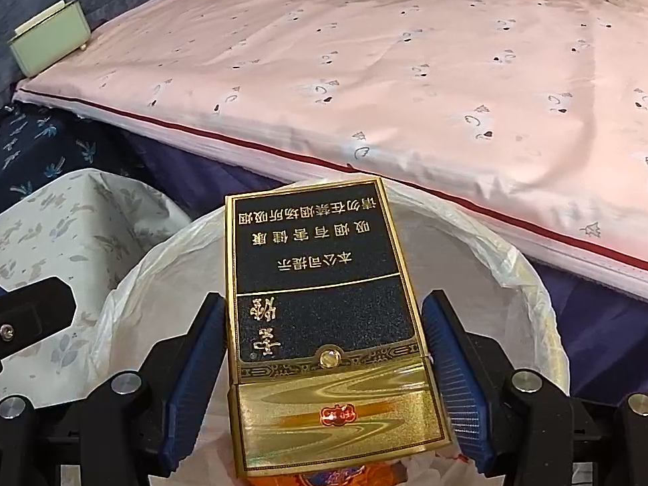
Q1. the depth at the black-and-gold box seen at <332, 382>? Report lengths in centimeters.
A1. Roughly 10.0 centimeters.

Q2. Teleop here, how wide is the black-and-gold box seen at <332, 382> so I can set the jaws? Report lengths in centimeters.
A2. Roughly 5.3 centimeters.

